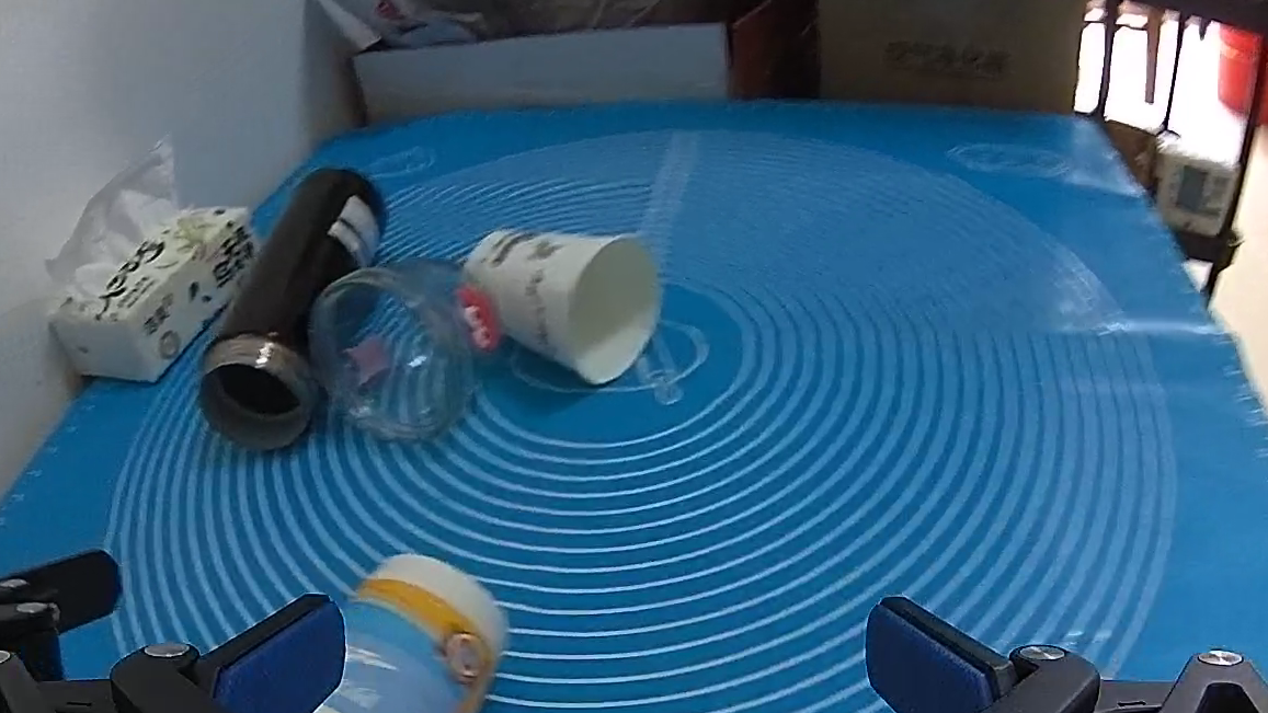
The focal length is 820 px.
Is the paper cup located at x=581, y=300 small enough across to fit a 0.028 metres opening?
no
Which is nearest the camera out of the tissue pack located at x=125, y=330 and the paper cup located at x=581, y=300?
paper cup
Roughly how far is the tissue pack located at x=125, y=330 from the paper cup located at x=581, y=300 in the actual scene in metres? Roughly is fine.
0.28
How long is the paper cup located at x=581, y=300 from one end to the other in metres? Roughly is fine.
0.09
